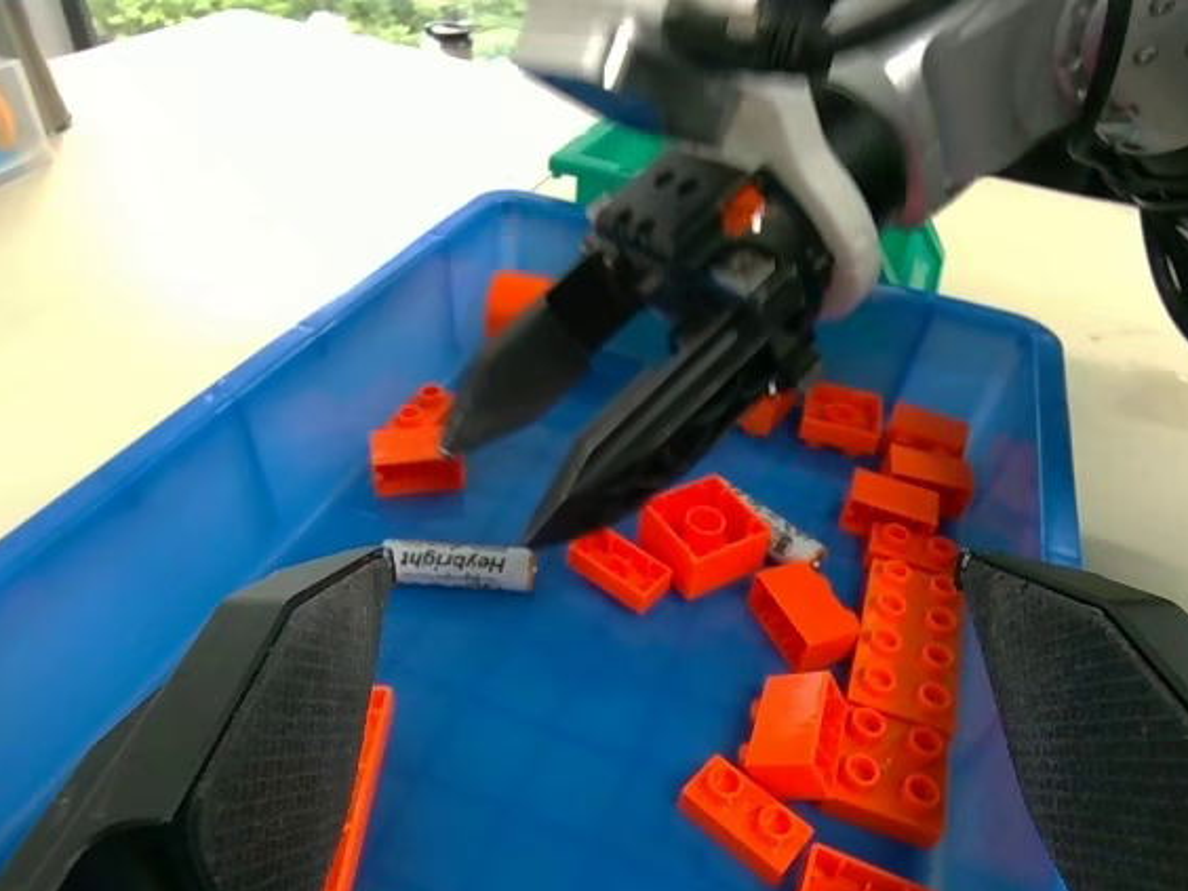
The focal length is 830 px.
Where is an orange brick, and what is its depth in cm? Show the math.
Location: (750, 822)
Endpoints: (696, 776), (794, 859)
Size in the image = sqrt((794 - 696)**2 + (859 - 776)**2) = 128 px
True size ~ 2.9 cm
Distance = focal length * true size / size in the image = 830 * 2.9 / 128 = 18.8 cm
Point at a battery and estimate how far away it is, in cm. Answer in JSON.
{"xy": [426, 563], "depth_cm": 25.2}
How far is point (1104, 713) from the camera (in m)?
0.072
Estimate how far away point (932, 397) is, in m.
0.322
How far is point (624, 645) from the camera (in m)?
0.246
